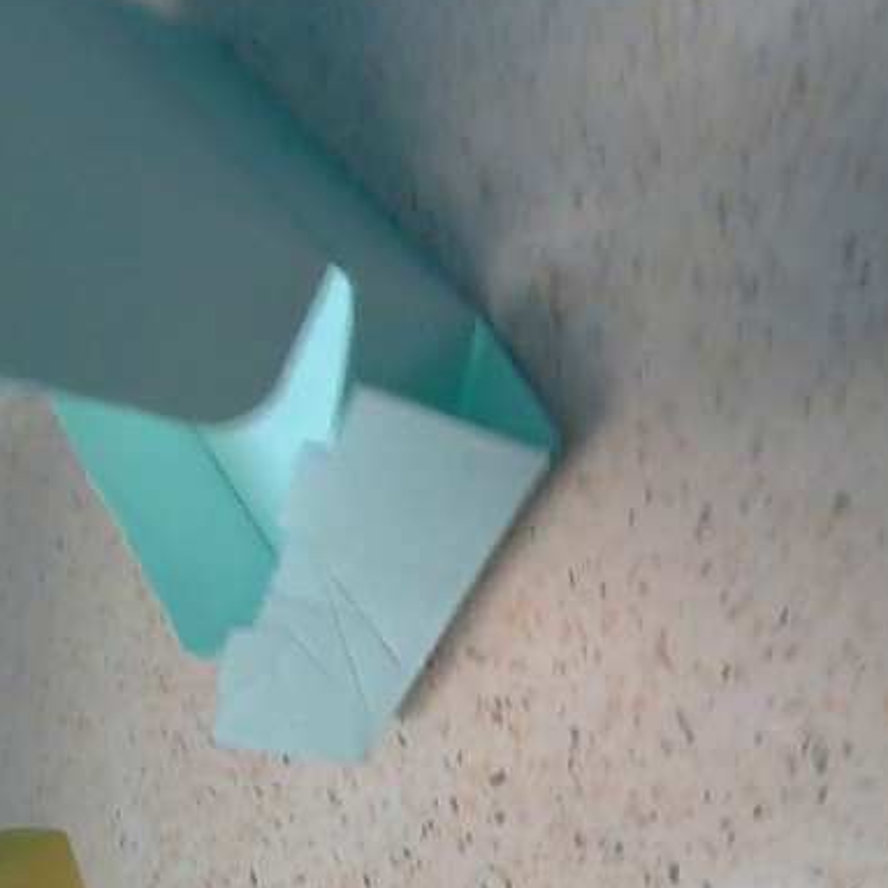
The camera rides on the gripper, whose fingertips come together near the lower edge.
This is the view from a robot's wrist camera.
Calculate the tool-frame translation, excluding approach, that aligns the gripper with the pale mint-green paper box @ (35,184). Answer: It's 2.7 in left and 2.4 in up in the gripper's frame.
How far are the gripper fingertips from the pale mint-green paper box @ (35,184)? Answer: 4.4 in from the fingertips.
